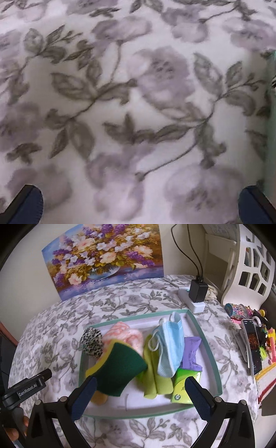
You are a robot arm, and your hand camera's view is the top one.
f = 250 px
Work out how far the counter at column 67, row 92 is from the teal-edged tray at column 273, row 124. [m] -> around 0.200 m
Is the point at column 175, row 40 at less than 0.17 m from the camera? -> no
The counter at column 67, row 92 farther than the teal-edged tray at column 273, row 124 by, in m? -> around 0.060 m
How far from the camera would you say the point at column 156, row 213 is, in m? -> around 0.192 m
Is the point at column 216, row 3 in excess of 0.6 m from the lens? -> no
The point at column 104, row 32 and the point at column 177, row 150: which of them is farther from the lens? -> the point at column 104, row 32
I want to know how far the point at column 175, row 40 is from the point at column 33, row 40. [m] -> around 0.177 m
